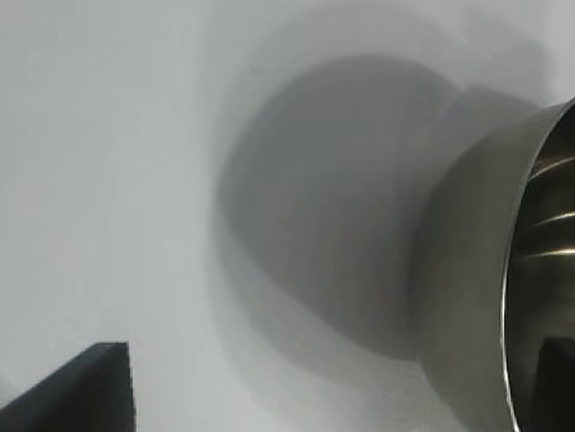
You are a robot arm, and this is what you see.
Prompt: distance the point at 200,141 and the point at 370,390
Options: 0.101 m | 0.467 m | 0.168 m | 0.280 m
Response: 0.168 m

Prompt: How much further away from here is the point at 370,390 than the point at 77,75?
Options: 0.152 m | 0.075 m | 0.306 m
Response: 0.075 m

Prompt: From where this photo was taken, how far away is the point at 272,290?
Options: 0.347 m | 1.298 m | 0.672 m | 2.509 m
Response: 0.347 m

